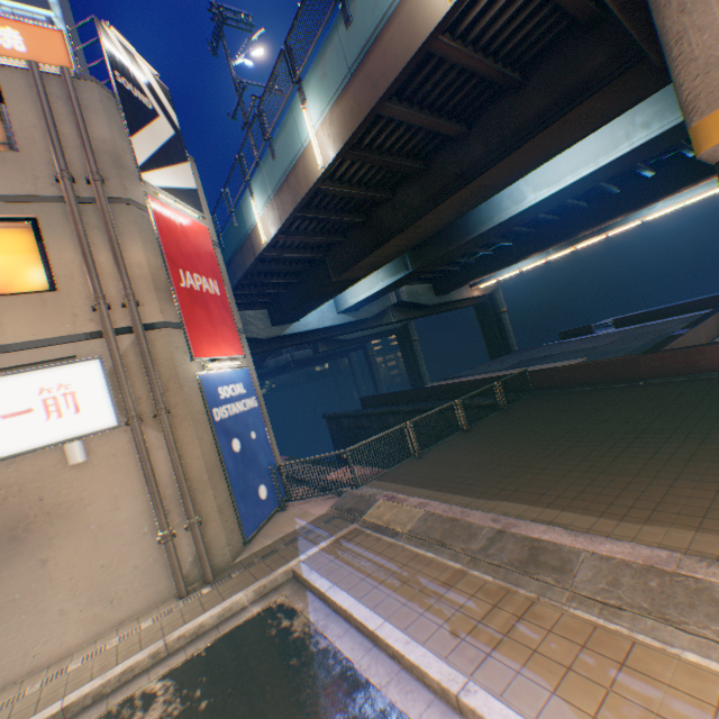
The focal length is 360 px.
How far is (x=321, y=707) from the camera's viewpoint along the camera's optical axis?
14.0ft

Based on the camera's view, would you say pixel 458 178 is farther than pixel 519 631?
Yes

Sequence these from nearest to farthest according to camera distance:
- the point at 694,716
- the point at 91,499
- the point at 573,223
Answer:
the point at 694,716 < the point at 91,499 < the point at 573,223

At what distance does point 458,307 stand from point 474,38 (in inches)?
1243

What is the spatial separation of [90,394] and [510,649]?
322 inches

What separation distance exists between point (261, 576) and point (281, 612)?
3.87ft

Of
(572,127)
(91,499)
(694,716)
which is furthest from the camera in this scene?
(572,127)

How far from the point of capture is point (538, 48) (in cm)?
823

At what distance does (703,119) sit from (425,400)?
1857cm

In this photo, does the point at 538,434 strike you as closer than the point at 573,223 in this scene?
Yes

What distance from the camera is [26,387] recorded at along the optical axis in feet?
22.0

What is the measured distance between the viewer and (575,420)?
10.6 metres

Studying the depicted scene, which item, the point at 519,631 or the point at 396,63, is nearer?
the point at 519,631

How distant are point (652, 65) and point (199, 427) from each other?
12.6 meters

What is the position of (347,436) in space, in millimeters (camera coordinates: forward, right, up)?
(29859, -980, -6392)

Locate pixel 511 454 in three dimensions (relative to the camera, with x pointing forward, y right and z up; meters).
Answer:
(9.46, 4.01, -2.50)

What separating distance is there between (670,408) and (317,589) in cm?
983

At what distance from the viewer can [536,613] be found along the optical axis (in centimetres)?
445

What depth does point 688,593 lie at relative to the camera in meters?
3.93

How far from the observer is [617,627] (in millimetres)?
3963

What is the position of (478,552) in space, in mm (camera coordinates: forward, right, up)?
(5879, 1938, -3151)

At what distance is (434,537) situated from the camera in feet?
22.0

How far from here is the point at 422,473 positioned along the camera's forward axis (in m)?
9.96
